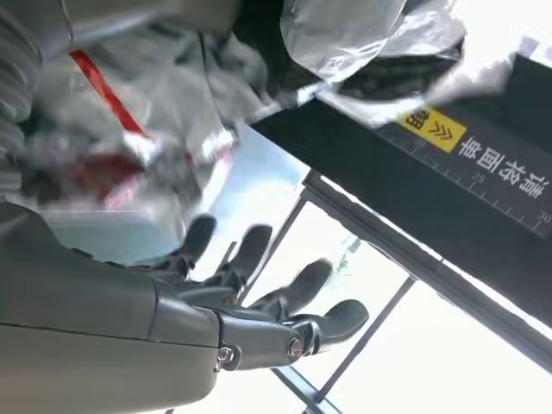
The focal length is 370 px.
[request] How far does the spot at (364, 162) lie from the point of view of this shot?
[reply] It's about 30.4 centimetres away.
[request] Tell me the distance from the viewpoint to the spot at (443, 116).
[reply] About 27.8 centimetres from the camera.
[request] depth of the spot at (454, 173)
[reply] Maybe 27.7 centimetres.
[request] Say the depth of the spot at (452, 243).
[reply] It's roughly 28.0 centimetres from the lens.
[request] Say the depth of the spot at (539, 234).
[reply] I'd say 25.7 centimetres.
